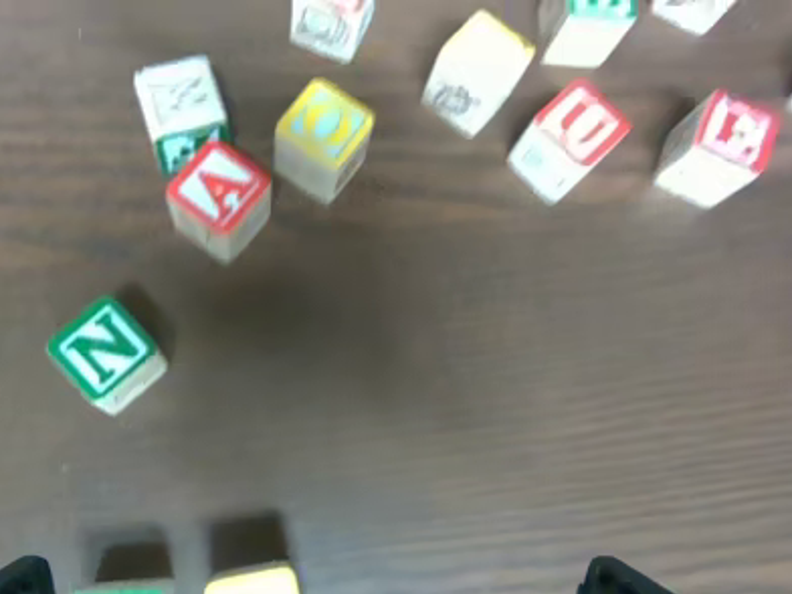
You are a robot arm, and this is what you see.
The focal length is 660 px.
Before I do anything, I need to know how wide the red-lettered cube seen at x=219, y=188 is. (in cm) 3.7 centimetres.
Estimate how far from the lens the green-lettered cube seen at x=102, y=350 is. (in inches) 9.0 inches.
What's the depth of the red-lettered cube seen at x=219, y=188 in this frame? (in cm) 24.5 centimetres.
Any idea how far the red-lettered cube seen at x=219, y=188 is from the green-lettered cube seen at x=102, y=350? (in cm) 7.4 centimetres.
